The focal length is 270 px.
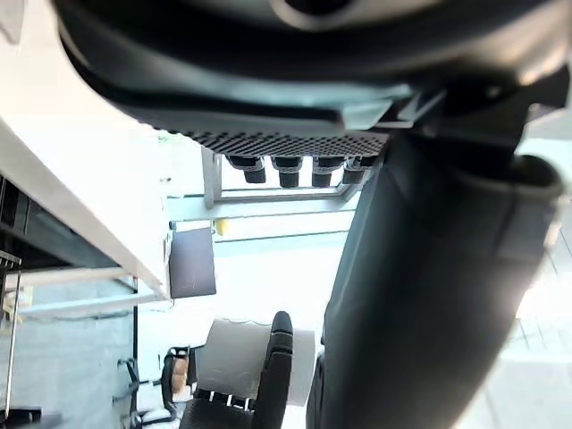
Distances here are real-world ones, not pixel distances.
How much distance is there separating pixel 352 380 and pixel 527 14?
0.230 feet

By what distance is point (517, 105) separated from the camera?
41 mm

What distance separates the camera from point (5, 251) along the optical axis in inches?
20.27

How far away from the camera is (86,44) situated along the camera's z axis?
40 mm

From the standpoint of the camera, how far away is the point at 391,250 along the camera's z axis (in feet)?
0.17

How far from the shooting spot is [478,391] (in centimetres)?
5.2

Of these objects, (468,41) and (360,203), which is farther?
(360,203)

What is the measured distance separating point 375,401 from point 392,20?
7.1 centimetres

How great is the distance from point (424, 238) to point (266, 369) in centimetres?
15.3

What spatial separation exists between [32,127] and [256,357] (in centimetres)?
27.2

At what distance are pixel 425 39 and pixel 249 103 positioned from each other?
29 mm

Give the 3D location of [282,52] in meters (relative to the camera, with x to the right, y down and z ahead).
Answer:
(-0.002, -0.026, 0.039)

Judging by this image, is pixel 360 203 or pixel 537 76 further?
pixel 360 203

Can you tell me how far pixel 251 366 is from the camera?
17.8 centimetres

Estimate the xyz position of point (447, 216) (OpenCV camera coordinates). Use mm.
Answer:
(25, -2, 45)

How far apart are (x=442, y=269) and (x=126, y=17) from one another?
6.2cm

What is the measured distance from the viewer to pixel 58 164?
0.27 metres

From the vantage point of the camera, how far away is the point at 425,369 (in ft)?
0.18

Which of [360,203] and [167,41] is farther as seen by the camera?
[360,203]

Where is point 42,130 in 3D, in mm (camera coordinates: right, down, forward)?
(-237, -90, 243)

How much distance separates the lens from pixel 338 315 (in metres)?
0.07
